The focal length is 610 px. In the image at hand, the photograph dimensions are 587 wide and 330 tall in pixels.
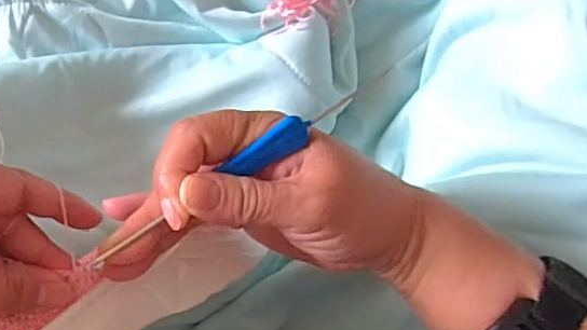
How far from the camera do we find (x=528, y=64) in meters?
0.388

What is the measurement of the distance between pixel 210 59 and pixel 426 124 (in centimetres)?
14.3

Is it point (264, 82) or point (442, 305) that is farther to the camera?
point (264, 82)

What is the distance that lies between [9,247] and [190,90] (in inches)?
6.56

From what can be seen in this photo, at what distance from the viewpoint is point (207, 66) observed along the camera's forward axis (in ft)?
1.265

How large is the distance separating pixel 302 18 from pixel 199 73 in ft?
0.236

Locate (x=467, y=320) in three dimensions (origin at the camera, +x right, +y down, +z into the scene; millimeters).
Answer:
(74, 69, 287)

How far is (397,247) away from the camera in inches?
11.17

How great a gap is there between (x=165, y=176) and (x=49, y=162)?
14.4cm

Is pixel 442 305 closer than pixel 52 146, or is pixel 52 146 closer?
pixel 442 305

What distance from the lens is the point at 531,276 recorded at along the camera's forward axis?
292 mm

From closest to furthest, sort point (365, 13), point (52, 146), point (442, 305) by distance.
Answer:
point (442, 305)
point (52, 146)
point (365, 13)

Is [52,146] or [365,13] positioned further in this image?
[365,13]

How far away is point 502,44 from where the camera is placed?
0.398 meters

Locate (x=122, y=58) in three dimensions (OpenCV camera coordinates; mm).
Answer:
(-109, -67, 373)

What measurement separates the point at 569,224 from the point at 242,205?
0.190 meters

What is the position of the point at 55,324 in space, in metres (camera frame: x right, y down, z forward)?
(-0.102, 0.069, 0.247)

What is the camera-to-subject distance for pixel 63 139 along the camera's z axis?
0.356 metres

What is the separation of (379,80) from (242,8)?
0.105m

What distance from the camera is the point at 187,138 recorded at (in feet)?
0.804

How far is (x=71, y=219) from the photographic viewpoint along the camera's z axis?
26.4 centimetres

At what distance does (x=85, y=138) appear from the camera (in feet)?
1.192

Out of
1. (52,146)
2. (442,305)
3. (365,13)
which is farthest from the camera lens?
(365,13)
